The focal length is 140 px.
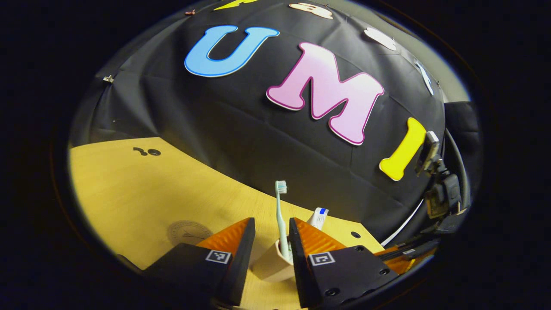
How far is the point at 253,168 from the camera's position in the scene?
0.459 m

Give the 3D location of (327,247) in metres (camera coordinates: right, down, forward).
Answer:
(0.038, 0.074, 0.075)

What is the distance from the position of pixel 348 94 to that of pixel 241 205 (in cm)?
50.9

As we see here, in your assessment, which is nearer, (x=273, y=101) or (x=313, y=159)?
(x=273, y=101)

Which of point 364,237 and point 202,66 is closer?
point 202,66

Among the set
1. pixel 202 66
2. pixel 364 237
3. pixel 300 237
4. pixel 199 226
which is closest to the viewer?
pixel 300 237

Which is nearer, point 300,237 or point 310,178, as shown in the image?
point 300,237

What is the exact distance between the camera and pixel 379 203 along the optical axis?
0.480m

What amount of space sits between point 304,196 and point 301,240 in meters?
0.409

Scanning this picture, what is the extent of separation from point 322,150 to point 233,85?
0.366 meters

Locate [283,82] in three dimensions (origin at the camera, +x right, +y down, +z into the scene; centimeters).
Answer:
(2.6, -26.0, 35.3)

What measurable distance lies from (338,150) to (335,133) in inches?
2.49

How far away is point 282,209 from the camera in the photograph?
1.426ft

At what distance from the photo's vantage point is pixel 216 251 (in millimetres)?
63

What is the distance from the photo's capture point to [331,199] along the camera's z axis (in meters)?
0.485

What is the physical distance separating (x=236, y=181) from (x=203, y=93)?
37.7 centimetres

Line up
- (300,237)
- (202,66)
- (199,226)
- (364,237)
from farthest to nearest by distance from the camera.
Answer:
(364,237) > (202,66) > (199,226) > (300,237)

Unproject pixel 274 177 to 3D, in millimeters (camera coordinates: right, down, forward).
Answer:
(-3, 74, 464)

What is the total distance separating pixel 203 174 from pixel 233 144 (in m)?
0.159

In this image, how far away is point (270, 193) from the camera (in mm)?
497

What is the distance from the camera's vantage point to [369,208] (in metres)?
0.494

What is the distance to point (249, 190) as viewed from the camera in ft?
1.536

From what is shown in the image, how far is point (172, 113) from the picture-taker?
0.396 meters
